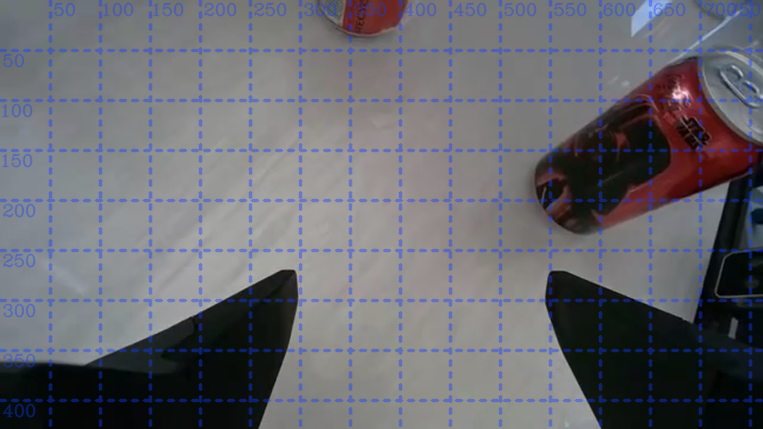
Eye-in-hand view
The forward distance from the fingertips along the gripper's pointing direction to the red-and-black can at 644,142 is 0.098 meters.
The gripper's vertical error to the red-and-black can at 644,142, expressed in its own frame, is 0.026 meters up.
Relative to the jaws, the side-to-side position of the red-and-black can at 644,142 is 0.120 meters to the right.
